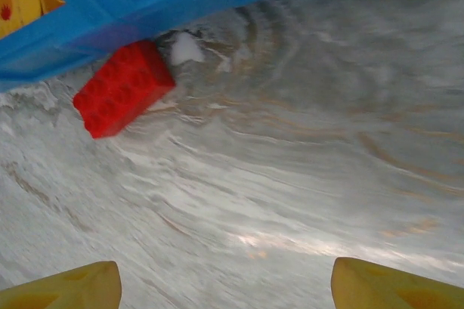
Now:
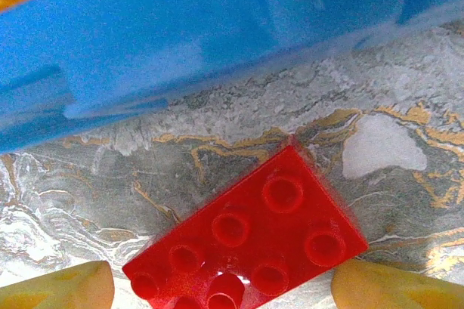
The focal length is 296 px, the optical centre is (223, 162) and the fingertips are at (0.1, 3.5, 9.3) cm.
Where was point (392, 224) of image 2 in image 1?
[190, 90]
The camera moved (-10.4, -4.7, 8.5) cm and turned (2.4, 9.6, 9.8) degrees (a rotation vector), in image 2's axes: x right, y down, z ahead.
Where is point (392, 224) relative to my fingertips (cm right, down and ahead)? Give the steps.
Match in image 1: (190, 90)
Lens distortion: small
Corrected for the turn = (190, 90) rotated by (-2.4, -9.6, -9.8) degrees = (128, 112)
Disparity in x = 128 − 392 = -264 px
Pixels from centre = 128 − 223 = -95 px
Depth = (focal length × move right − pixels from centre × move ahead) / disparity = (296 × (-10.4) − (-95) × 8.5) / (-264) = (-3078.4 − (-807.5)) / (-264) = -2270.9 / (-264) = 8.6 cm
Right of the camera = (x − centre x) × depth / focal length = (392 − 223) × 8.6 / 296 = 4.9 cm
Down from the camera = (y − centre y) × depth / focal length = (224 − 162) × 8.6 / 296 = 1.8 cm
From the fingertips = (right, down, depth) − fingertips = (4.9, 1.8, 8.6) − (0.1, 3.5, 9.3) = (4.8, -1.7, -0.7) cm
Is that point where the fingertips would close? maybe
